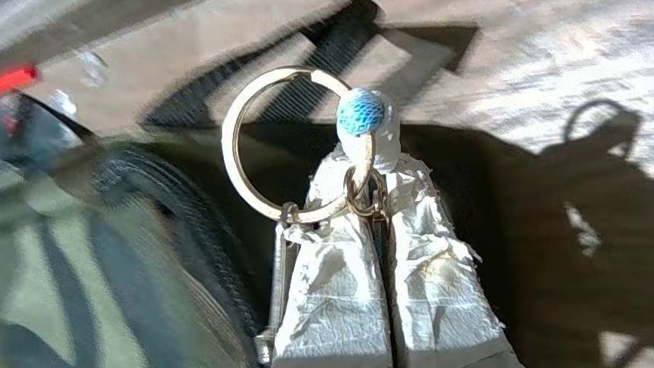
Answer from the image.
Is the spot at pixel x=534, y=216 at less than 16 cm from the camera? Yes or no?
No.

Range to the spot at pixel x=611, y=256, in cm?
20.0 cm.

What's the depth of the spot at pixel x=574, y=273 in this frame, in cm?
20.9 cm.

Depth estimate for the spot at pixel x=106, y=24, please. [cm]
39.9 cm.

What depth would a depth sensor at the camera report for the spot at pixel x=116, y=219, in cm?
14.0 cm.

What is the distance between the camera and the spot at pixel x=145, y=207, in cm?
13.1 cm.

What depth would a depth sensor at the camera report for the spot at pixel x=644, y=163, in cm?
19.1 cm.

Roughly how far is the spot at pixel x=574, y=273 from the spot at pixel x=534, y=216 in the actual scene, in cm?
2.9 cm.

